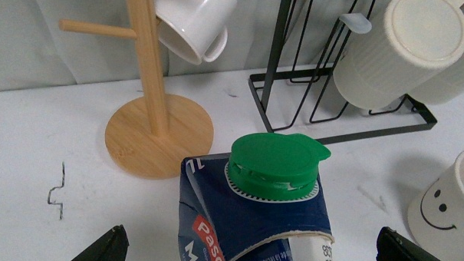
Operator: How should I move — left/right, up/down — so the gripper aims at the cup at pixel 195,5, in meters?
Robot: 0.028 metres left and 0.057 metres up.
Operator: On which side, left or right, of the fingers is the small glossy white mug at pixel 436,213?
Robot: Right.
